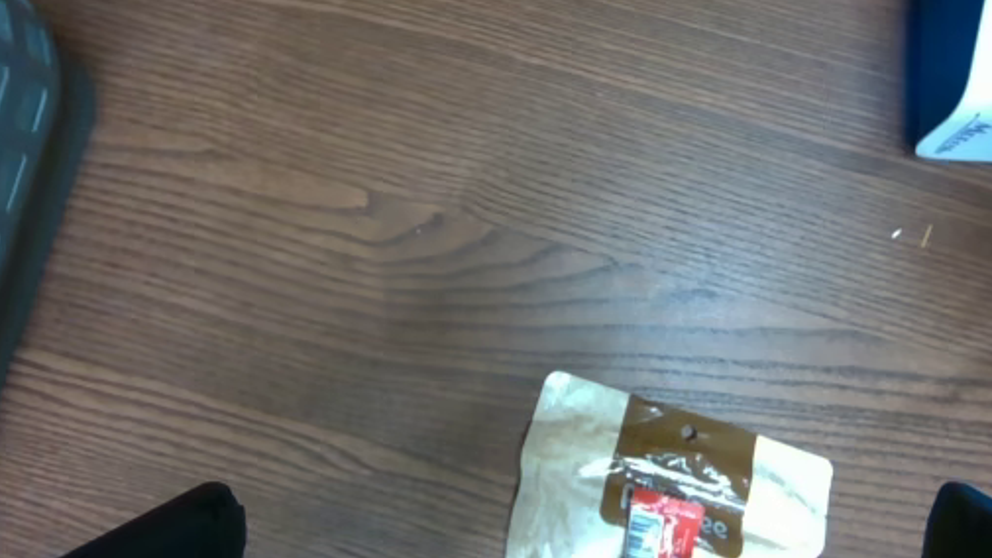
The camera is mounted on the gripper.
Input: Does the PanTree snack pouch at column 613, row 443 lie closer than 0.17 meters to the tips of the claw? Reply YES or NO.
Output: NO
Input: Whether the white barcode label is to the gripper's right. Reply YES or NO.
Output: YES
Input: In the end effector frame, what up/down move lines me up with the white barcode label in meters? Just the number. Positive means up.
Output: -0.170
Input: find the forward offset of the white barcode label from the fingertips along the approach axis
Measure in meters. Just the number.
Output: 0.158
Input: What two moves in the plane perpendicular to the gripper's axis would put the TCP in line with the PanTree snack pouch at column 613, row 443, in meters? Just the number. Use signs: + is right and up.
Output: [0.020, -0.139]
